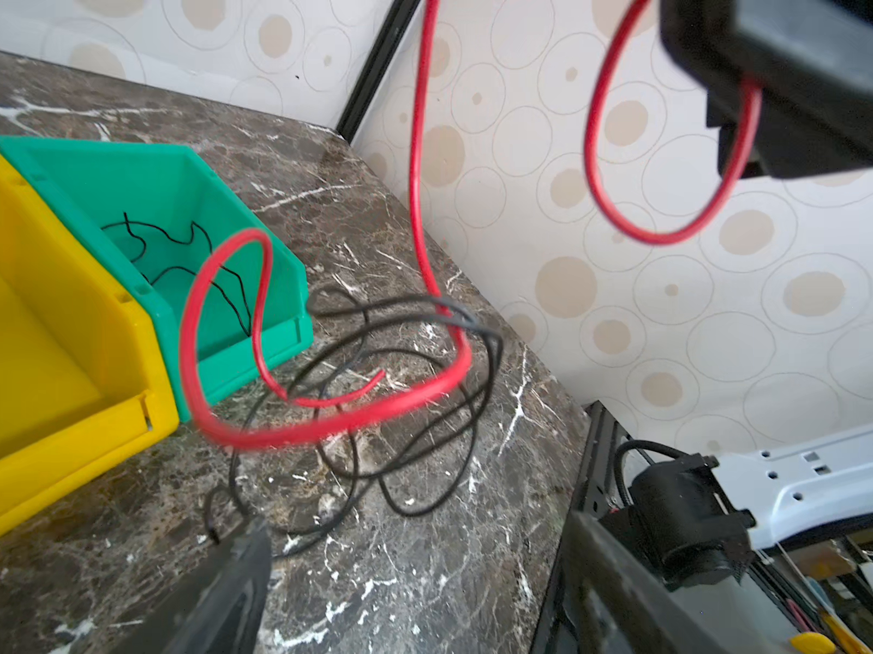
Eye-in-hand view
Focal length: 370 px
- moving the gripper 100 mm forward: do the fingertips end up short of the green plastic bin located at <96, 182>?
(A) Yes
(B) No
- A
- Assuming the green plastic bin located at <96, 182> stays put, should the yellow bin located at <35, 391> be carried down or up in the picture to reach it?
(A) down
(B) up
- B
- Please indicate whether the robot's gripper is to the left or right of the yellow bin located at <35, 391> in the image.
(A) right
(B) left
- A
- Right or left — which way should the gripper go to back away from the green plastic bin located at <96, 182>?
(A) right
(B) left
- A
